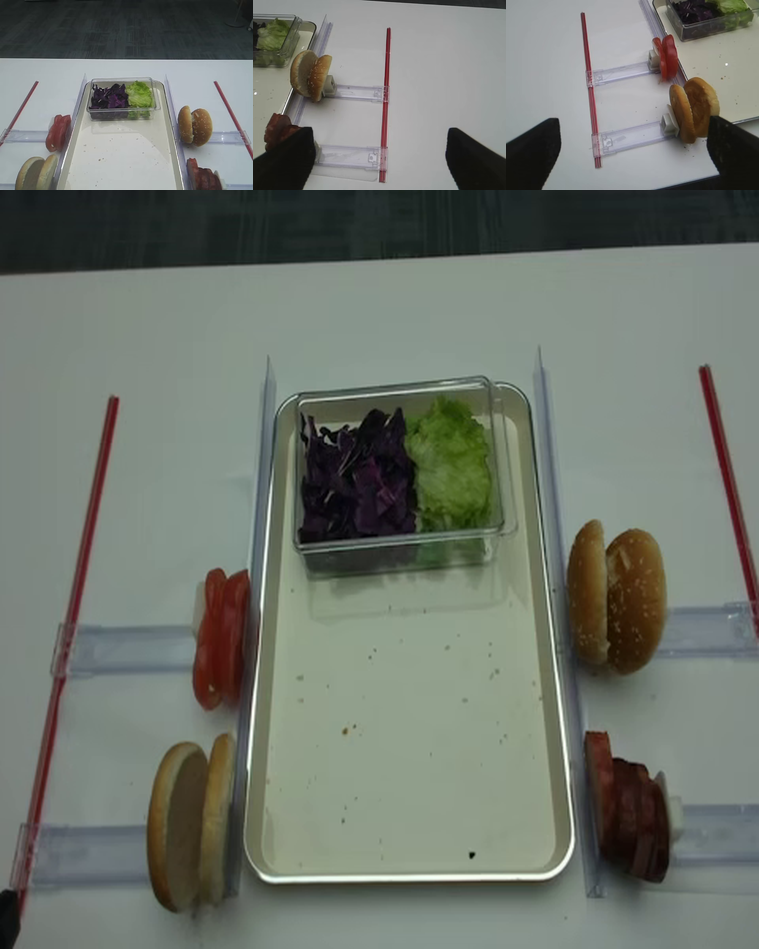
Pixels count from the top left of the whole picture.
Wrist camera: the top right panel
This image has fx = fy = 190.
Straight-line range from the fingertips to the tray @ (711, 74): thirty-one centimetres.
